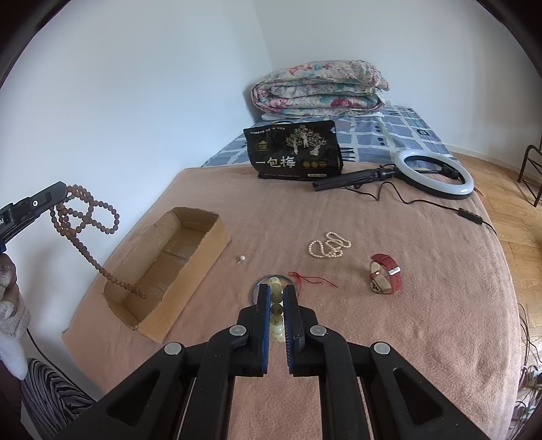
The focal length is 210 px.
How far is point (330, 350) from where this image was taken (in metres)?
0.068

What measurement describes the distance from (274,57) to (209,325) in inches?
66.73

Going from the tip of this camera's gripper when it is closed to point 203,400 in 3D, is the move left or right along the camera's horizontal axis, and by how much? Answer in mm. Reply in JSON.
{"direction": "left", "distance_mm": 21}

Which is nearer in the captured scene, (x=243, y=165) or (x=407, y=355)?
(x=407, y=355)

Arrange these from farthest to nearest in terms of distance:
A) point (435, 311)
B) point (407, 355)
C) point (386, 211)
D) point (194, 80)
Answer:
1. point (194, 80)
2. point (386, 211)
3. point (435, 311)
4. point (407, 355)

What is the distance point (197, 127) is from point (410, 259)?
0.883 meters

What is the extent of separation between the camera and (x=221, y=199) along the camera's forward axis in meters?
0.544

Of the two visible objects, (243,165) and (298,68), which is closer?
(243,165)

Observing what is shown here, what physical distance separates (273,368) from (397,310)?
0.616 ft

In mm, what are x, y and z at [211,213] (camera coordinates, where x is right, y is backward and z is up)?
(-119, -390, 42)

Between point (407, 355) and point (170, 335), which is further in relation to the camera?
point (170, 335)

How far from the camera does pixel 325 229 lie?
38.6cm

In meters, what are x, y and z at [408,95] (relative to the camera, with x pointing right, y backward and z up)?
(0.953, -0.986, 0.987)

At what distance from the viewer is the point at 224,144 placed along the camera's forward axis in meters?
0.942

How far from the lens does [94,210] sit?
17.33 inches

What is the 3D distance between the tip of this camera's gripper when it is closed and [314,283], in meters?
0.195

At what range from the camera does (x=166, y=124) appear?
0.622 m

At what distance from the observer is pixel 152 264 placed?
41.8cm

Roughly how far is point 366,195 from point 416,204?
12.2 cm

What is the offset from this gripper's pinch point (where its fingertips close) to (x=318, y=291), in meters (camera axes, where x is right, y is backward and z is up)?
(0.067, -0.170, -0.048)

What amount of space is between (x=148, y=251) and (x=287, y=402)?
40.5 centimetres

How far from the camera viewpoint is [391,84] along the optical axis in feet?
3.254

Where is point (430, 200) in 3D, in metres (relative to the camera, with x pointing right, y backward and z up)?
(0.360, -0.372, 0.078)

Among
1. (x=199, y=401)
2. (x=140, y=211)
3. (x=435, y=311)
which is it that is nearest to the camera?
(x=199, y=401)

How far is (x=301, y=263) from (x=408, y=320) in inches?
7.72

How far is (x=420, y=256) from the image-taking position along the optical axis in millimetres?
290

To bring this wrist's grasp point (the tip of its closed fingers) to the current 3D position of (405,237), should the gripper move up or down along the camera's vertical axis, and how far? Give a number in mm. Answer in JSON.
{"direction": "up", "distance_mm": 32}
